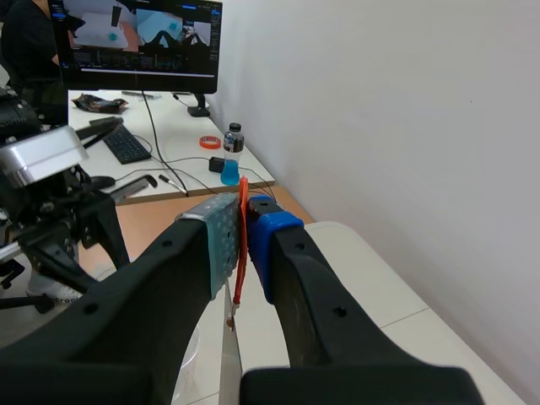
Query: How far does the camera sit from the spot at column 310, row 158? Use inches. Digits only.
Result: 42.6
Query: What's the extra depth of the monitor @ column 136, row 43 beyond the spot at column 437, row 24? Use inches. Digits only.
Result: 24.2
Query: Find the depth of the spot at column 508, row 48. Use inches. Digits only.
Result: 21.5
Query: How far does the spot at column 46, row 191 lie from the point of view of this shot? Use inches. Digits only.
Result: 10.6
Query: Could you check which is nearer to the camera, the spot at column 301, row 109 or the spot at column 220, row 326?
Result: spot at column 220, row 326
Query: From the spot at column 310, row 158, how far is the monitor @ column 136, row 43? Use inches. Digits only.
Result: 32.2
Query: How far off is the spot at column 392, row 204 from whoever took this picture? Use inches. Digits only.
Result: 31.9
